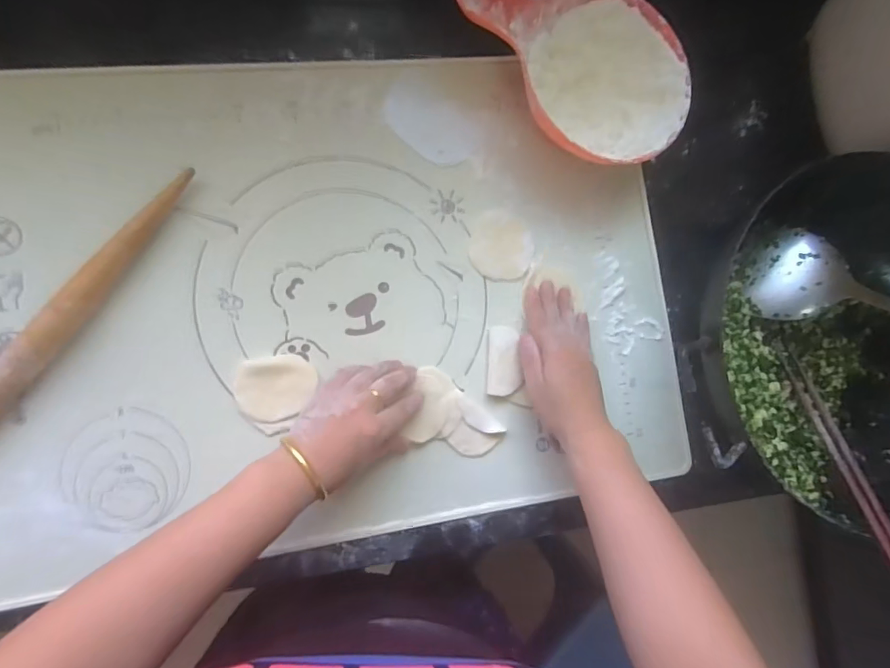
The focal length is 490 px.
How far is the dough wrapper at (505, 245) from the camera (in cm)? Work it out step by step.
Edges: (499, 210), (499, 281)
Actual size ≈ 6.9 cm
Size in pixels = 281 - 210 = 71 px
Distance from the camera = focal length * actual size / size in pixels = 490 * 6.9 / 71 = 47.6 cm
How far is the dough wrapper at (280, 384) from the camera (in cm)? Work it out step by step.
Edges: (233, 383), (318, 383)
Actual size ≈ 7.6 cm
Size in pixels = 318 - 233 = 85 px
Distance from the camera = focal length * actual size / size in pixels = 490 * 7.6 / 85 = 43.8 cm
